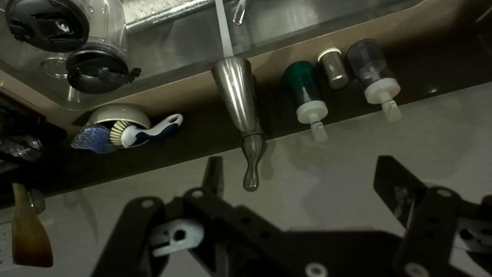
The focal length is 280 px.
Reading the objects left to right like words in a sentence, does the lever handle come after or before the small metal cylinder @ (334, 68)?
[A] after
[B] before
B
Hit the small metal cylinder @ (334, 68) sideways toward the nearest side edge of the frame. Which way is that, left or right?
[A] left
[B] right
B
Sweeping your gaze down the frame from its upper edge, which would you notice first, the lever handle or the small metal cylinder @ (334, 68)?
[A] the small metal cylinder
[B] the lever handle
A
